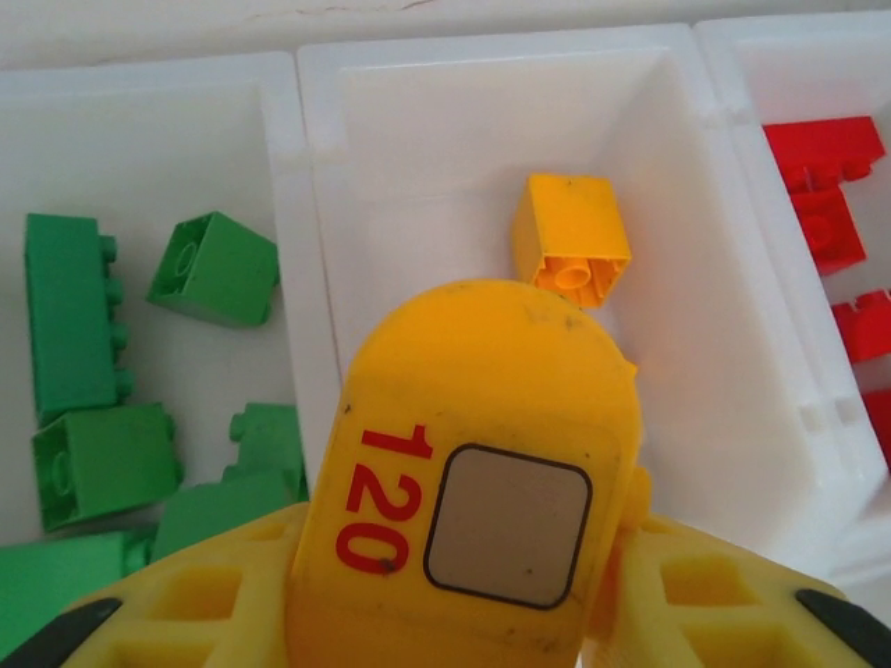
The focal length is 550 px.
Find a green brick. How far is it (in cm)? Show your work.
Position in the image: (217, 272)
Opposite edges: (165, 250), (273, 288)
Size in pixels = √((273 - 165)² + (288 - 250)²) = 114 px
Physical size ≈ 4.0 cm
Depth = focal length × physical size / size in pixels = 550 × 4.0 / 114 = 19.3 cm
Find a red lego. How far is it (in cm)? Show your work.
Position in the image: (824, 216)
Opposite edges: (815, 192), (843, 268)
Size in pixels = √((843 - 815)² + (268 - 192)²) = 81 px
Physical size ≈ 3.3 cm
Depth = focal length × physical size / size in pixels = 550 × 3.3 / 81 = 22.4 cm
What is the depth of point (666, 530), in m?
0.078
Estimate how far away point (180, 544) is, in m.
0.134
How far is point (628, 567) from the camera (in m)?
0.069
